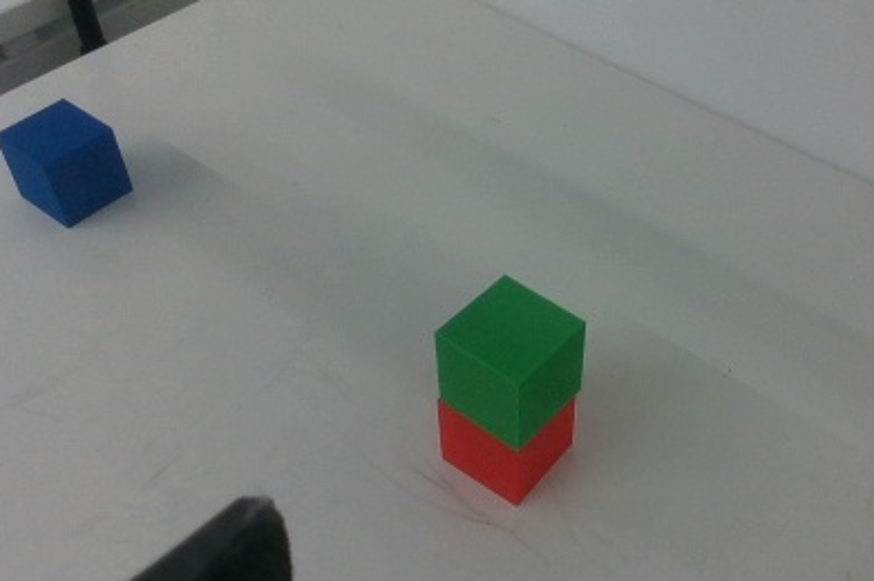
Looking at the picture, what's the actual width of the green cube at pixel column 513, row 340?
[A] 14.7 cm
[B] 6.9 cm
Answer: B
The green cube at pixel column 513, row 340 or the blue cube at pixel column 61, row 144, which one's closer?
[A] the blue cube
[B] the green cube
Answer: B
